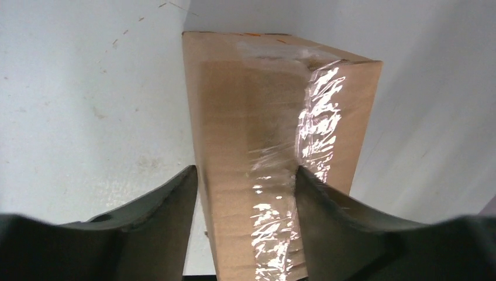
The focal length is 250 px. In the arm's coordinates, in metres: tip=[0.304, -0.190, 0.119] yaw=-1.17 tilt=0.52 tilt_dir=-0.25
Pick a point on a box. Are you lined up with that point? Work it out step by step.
Box: at (281, 89)
Going straight down, the gripper lands at: (245, 171)
Gap right in the picture ~ 0.011 m
Gap up in the picture ~ 0.053 m
Picture right, in the arm's axes = (cos(yaw), sin(yaw)) = (cos(-1.17), sin(-1.17)) = (0.390, -0.921)
Picture up, in the arm's axes = (-sin(yaw), cos(yaw)) = (0.921, 0.390)
Move = gap right * picture right + gap up * picture up = 0.011 * (0.390, -0.921) + 0.053 * (0.921, 0.390) = (0.053, 0.011) m
New position = tip + move = (0.304, -0.190) + (0.053, 0.011) = (0.357, -0.179) m
Length of the move = sqrt(0.053**2 + 0.011**2) = 0.054 m
Lined up (within 0.02 m)? 0.054 >= 0.02, so no
